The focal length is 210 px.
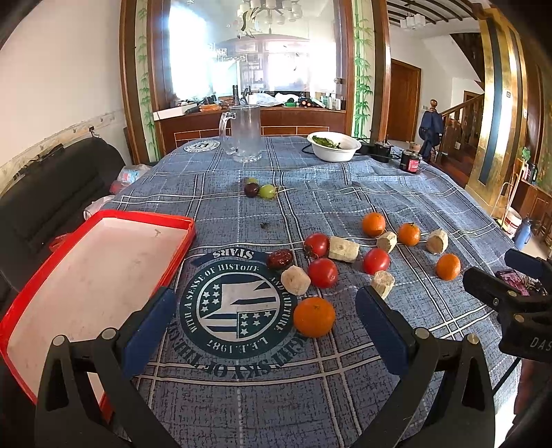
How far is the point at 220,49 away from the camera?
3.415ft

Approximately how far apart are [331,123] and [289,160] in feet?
2.66

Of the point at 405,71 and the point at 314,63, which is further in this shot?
the point at 405,71

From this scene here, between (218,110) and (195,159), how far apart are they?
72.4 centimetres

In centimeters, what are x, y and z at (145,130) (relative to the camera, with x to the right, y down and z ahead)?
(-91.7, -72.8, 131.3)

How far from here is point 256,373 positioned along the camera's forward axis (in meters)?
0.14

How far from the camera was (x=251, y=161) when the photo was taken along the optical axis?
53.1 cm

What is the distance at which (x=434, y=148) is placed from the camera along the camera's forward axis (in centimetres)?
239.8

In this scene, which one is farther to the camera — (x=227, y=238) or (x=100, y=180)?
(x=100, y=180)

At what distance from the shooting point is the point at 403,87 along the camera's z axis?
3.41 m

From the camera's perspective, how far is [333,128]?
1143 mm

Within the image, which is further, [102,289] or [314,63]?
[314,63]

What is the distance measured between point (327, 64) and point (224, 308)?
1.51 meters

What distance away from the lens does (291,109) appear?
3.541 ft

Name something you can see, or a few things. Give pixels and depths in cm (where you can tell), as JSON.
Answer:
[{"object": "black sofa", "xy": [51, 193]}, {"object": "blue plaid tablecloth", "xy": [344, 193], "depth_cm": 38.0}, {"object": "dark red date", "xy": [280, 259], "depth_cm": 22.8}, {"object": "red tray", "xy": [103, 269], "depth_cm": 21.5}]

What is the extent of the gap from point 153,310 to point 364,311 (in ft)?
0.33

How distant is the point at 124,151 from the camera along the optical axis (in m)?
1.35

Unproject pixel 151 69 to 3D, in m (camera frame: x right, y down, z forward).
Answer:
(-0.731, -1.006, 0.933)
